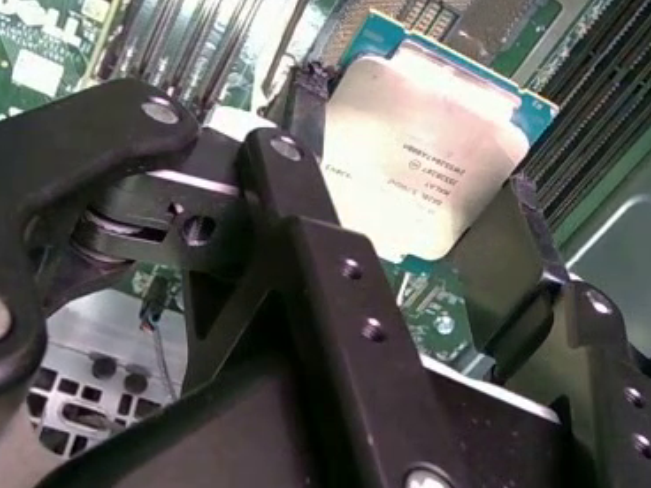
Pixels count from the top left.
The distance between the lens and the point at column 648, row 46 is 20.3 centimeters.
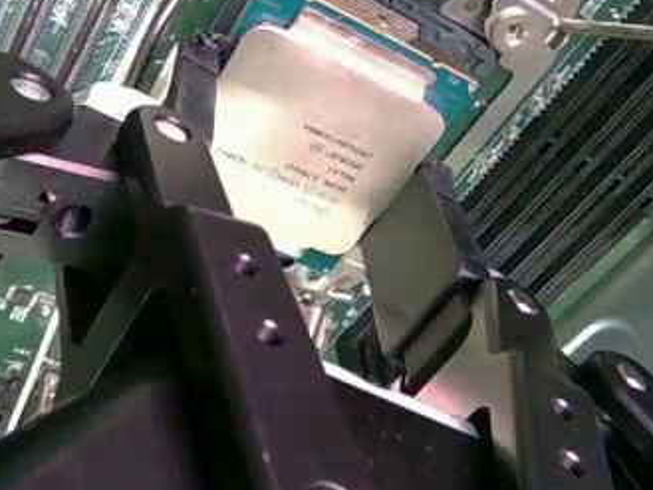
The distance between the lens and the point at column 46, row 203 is 10.0 centimeters.
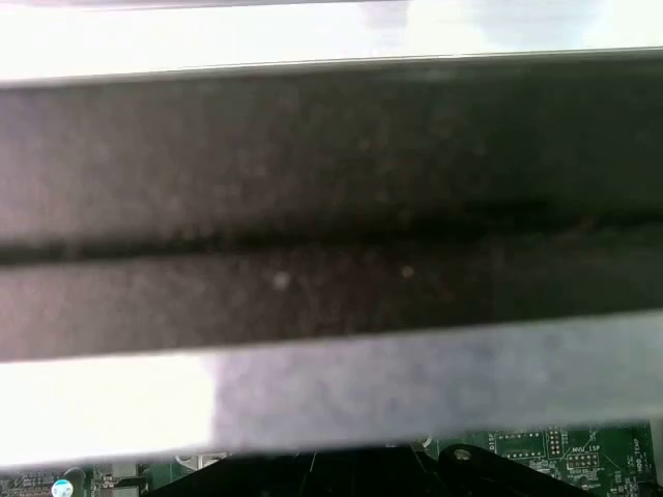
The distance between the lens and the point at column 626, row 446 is 16.7 centimeters.
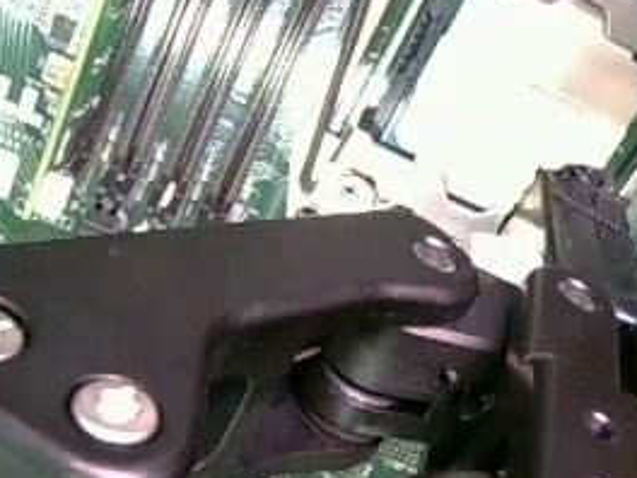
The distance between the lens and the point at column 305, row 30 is 19.7 centimeters.
